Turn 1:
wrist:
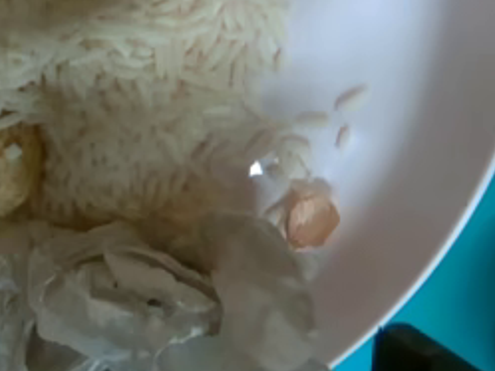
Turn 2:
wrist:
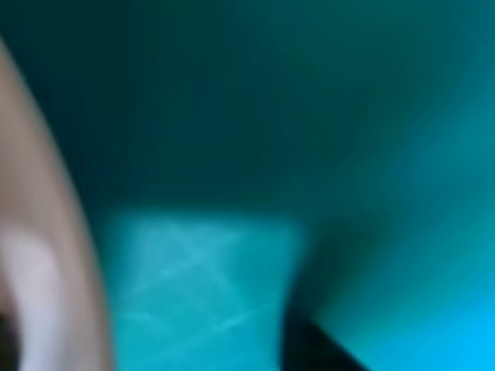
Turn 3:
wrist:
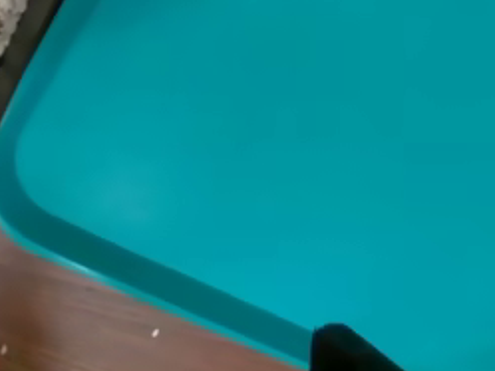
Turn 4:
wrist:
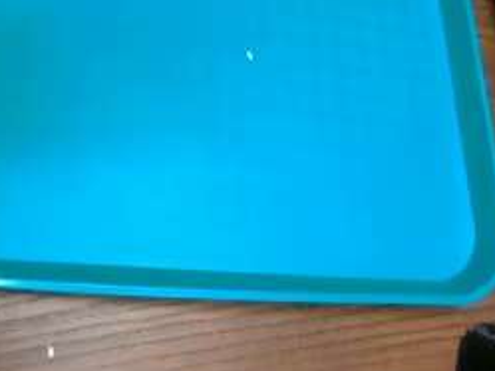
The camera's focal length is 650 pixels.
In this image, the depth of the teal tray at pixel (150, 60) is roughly 15 in.
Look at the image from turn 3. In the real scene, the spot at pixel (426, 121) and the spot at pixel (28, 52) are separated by 7 in, point to point.
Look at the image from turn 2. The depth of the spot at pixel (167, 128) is 3 in.
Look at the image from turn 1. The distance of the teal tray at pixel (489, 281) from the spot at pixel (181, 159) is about 3 in.
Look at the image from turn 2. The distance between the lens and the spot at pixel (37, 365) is 4 in.
